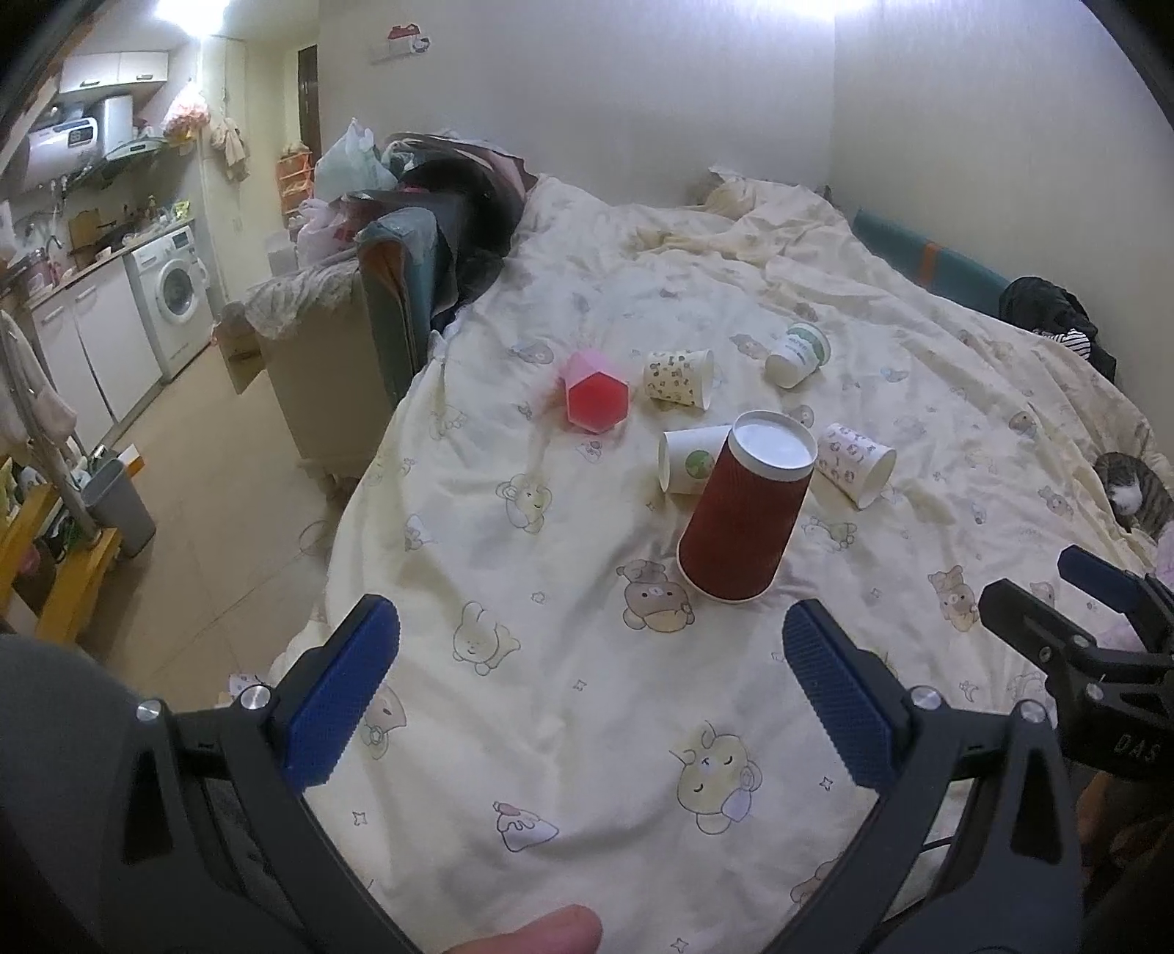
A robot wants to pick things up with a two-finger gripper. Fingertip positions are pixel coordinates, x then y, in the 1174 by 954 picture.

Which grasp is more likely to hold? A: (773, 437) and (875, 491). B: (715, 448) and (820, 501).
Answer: B

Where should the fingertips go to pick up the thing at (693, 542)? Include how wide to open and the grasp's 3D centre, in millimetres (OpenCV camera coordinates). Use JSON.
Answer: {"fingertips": [[701, 459], [818, 501]], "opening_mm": 83, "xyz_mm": [110, 6, 279]}

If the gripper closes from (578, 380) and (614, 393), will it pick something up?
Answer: No

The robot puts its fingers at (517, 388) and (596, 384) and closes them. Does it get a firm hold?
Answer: No

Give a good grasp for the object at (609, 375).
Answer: [[559, 376], [635, 398]]

